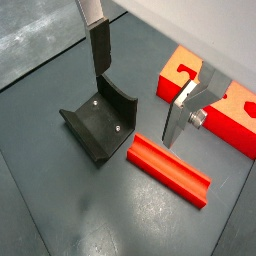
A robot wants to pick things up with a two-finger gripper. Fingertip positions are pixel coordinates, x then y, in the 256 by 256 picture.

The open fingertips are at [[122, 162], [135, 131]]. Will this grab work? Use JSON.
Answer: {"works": false, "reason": "off_balance"}

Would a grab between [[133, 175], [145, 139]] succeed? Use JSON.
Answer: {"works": false, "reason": "off_balance"}

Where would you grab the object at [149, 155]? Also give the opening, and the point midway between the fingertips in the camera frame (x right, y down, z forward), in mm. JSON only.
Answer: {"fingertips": [[161, 146], [173, 199]], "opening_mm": 81, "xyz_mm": [79, 62, 297]}

